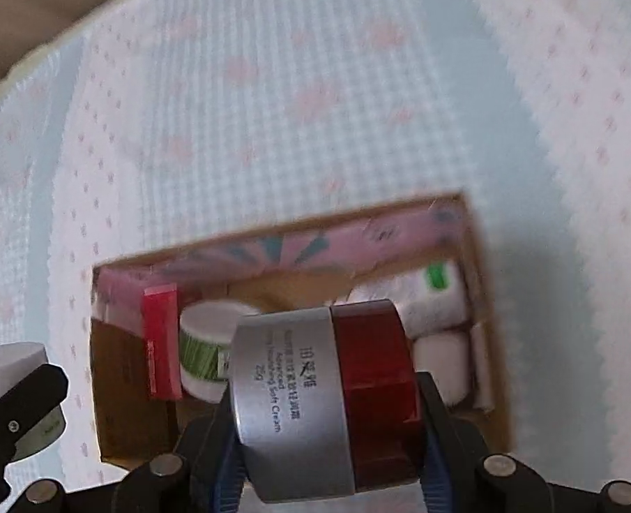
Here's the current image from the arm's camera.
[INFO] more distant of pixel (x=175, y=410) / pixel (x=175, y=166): pixel (x=175, y=166)
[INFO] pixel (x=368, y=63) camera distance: 0.398 metres
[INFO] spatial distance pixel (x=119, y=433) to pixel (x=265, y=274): 0.191 metres
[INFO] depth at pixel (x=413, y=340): 0.313 metres
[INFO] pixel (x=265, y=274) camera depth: 0.365 metres
